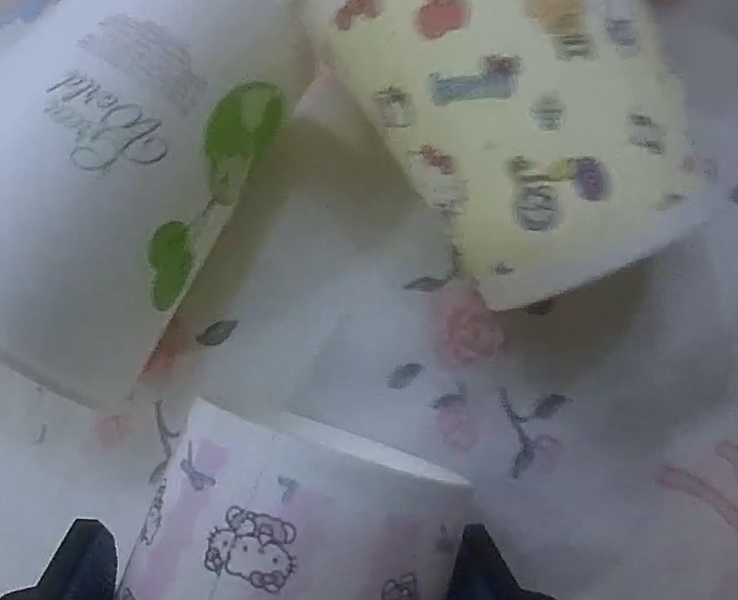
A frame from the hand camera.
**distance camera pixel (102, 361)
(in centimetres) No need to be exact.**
10

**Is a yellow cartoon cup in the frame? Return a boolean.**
True

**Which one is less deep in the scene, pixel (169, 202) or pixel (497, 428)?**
pixel (169, 202)

